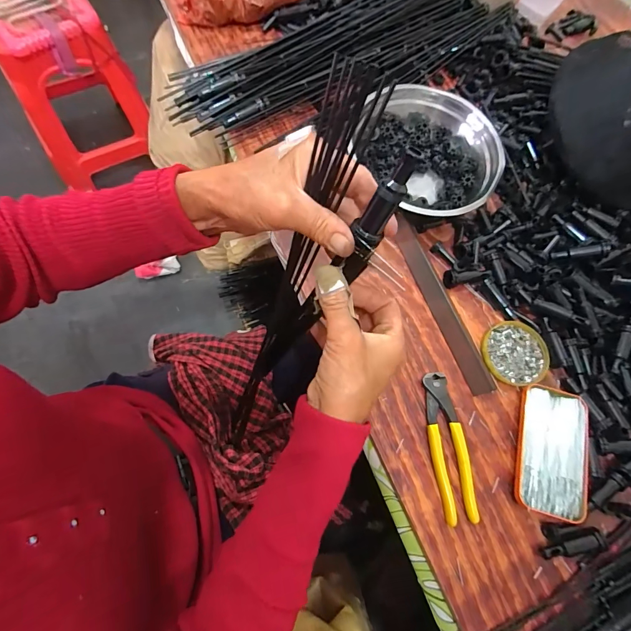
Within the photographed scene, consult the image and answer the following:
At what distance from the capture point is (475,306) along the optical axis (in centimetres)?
49.7

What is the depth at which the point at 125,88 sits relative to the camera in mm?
1161

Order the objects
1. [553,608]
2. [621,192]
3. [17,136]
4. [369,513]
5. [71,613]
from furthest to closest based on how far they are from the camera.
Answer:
[17,136], [369,513], [621,192], [553,608], [71,613]

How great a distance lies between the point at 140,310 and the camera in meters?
1.22

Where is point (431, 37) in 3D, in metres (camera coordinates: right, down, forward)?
(0.201, -0.482, 0.646)

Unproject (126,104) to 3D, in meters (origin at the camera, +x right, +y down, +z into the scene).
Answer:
(-0.627, -0.697, 1.201)

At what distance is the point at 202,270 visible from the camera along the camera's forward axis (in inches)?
51.01

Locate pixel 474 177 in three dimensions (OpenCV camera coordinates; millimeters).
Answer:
(239, -206, 548)

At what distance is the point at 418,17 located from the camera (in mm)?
650

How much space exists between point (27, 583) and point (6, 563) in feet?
0.05

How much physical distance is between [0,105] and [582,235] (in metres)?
2.12

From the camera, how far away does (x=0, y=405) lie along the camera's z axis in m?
0.20

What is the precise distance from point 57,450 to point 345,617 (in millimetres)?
523

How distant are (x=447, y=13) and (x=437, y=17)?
0.02 meters

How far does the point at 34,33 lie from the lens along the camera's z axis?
0.96 metres

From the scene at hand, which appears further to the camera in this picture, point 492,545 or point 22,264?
point 492,545

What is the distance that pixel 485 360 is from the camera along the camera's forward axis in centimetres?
46.2

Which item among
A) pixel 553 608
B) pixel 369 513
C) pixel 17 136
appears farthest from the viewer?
pixel 17 136

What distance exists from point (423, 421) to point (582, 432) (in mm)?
193

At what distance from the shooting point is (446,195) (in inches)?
21.39

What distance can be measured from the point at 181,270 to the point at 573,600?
1.27m

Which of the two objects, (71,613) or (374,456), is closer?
(71,613)
